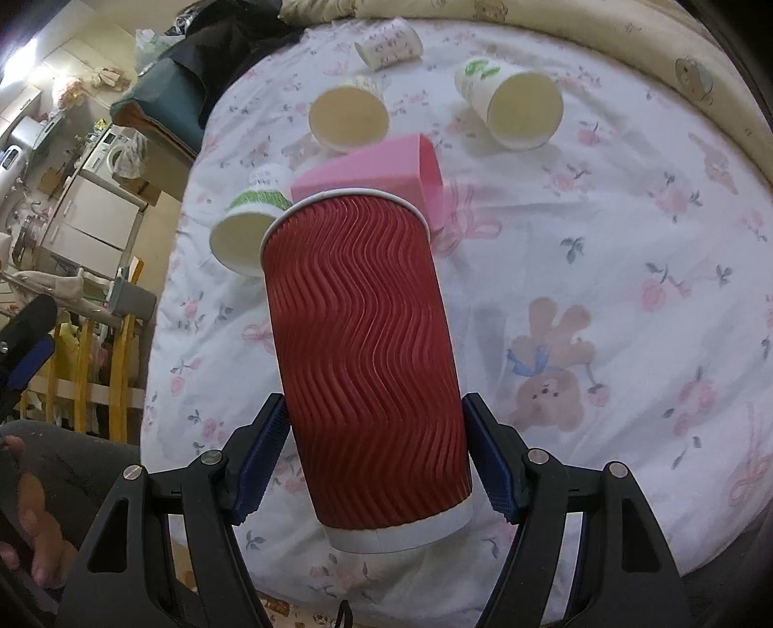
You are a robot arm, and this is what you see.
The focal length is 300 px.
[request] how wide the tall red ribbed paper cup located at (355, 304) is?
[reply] A grasp on the tall red ribbed paper cup located at (355, 304) requires a jaw opening of about 0.062 m.
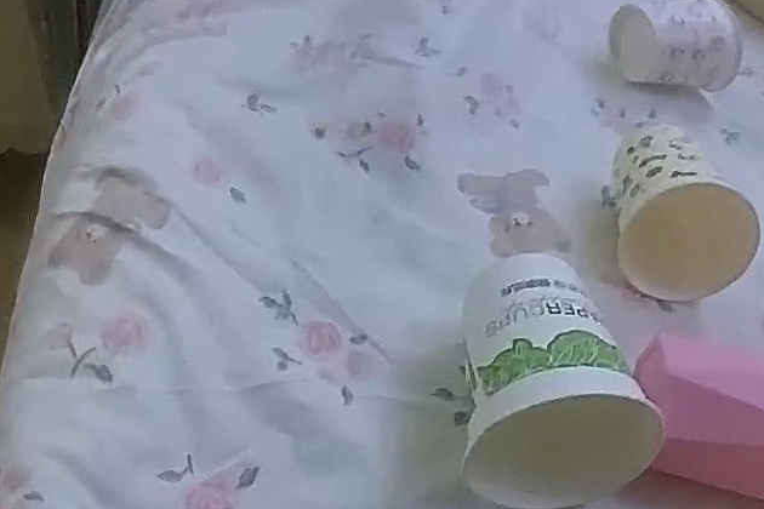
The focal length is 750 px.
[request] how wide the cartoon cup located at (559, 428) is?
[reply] A grasp on the cartoon cup located at (559, 428) requires a jaw opening of about 0.055 m.
